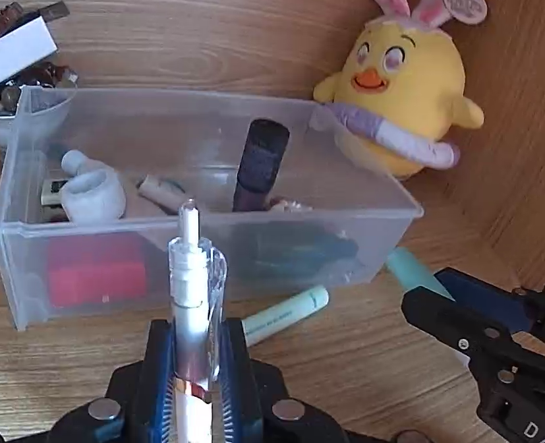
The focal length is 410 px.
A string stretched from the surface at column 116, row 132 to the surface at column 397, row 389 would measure 0.28 meters.
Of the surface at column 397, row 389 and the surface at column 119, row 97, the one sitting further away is the surface at column 119, row 97.
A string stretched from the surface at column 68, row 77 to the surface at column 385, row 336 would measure 0.33 meters.
